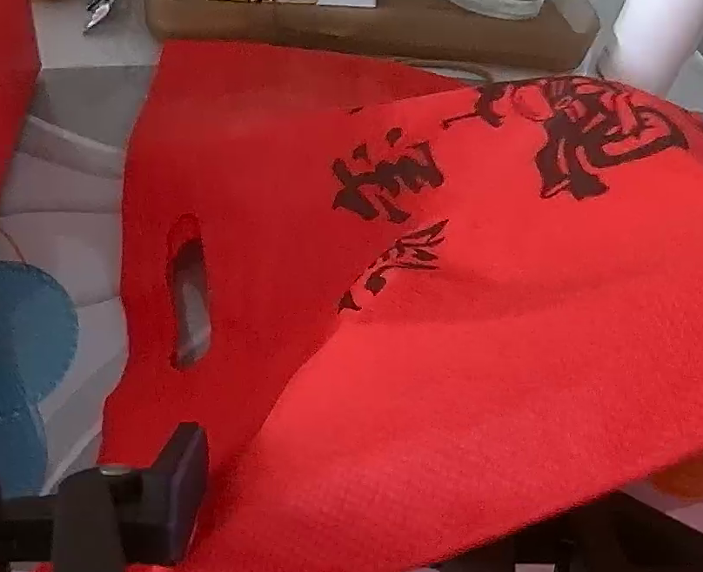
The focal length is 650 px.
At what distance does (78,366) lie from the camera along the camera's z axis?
269mm

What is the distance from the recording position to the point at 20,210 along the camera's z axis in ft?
1.016

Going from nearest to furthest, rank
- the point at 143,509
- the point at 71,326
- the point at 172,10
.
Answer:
1. the point at 143,509
2. the point at 71,326
3. the point at 172,10

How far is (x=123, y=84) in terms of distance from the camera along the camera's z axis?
376mm

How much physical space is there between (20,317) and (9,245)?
45 mm

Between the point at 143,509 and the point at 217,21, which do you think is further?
the point at 217,21

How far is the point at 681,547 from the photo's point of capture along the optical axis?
0.081 metres

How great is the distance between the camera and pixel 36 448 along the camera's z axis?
0.244 m

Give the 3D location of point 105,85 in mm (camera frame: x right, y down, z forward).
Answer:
(-152, -126, 374)

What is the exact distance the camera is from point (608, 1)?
21.88 inches

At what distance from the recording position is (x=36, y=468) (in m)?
0.239

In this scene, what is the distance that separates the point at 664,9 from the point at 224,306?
40.1 centimetres

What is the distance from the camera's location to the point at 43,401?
0.256 meters

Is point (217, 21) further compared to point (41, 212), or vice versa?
point (217, 21)

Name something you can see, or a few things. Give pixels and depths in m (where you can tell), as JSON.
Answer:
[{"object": "table", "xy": [77, 94], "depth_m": 0.366}, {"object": "brown tray", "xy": [363, 16], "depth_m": 0.408}, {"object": "red shopping bag", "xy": [448, 312]}]

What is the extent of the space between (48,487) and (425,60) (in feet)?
1.197

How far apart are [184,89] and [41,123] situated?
9.0cm

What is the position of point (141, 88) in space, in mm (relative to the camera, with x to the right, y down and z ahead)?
(-128, -123, 377)
